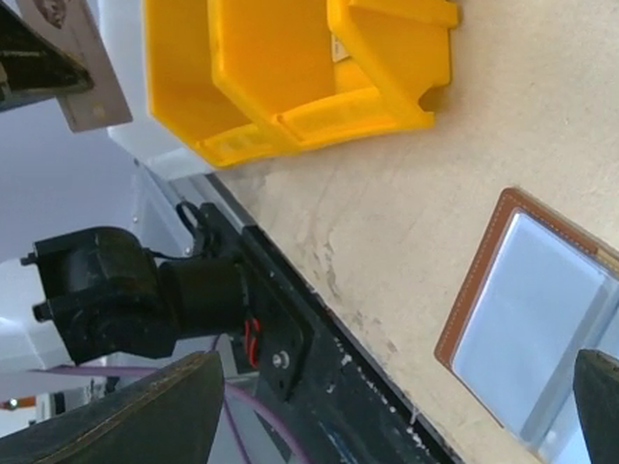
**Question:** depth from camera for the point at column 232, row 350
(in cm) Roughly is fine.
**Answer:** Maybe 54cm.

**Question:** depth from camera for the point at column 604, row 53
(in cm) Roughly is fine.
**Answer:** Maybe 23cm.

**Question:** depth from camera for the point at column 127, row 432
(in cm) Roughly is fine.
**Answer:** Maybe 10cm.

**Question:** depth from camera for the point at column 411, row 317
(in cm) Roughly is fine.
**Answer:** Maybe 35cm.

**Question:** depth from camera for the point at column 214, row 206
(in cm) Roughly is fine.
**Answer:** Maybe 57cm.

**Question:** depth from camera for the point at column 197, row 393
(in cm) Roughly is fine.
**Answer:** Maybe 13cm.

